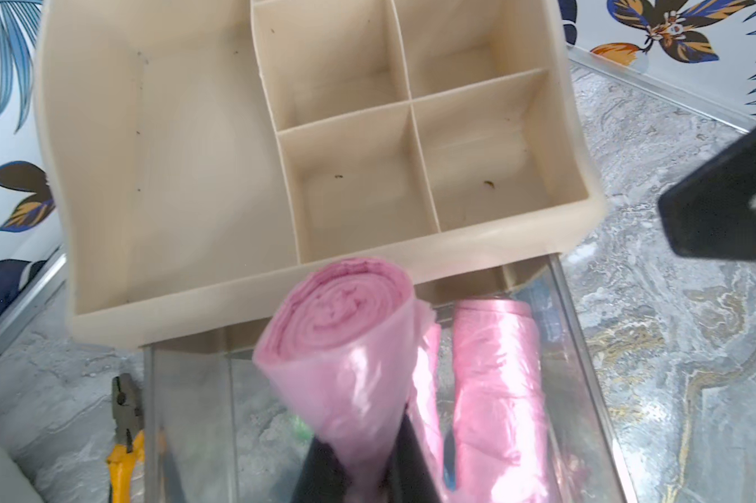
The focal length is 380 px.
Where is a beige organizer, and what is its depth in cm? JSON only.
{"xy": [164, 138], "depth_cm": 19.3}
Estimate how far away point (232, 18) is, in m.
0.204
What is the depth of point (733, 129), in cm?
40.3
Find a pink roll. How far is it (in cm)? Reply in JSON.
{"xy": [340, 335], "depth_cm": 8.1}
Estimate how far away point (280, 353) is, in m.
0.083
